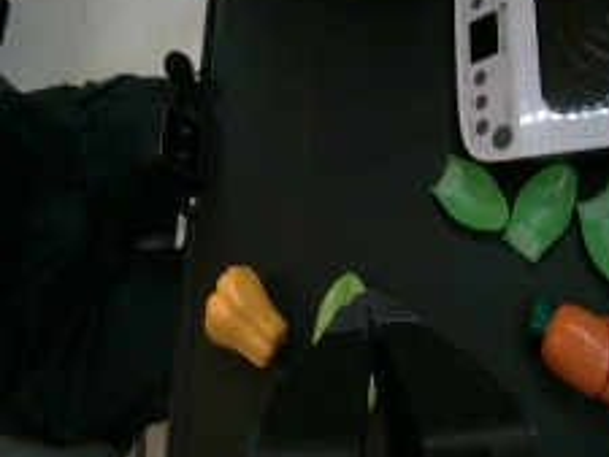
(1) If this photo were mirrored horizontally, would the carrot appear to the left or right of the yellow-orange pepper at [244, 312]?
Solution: left
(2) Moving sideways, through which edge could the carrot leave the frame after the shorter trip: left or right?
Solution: right
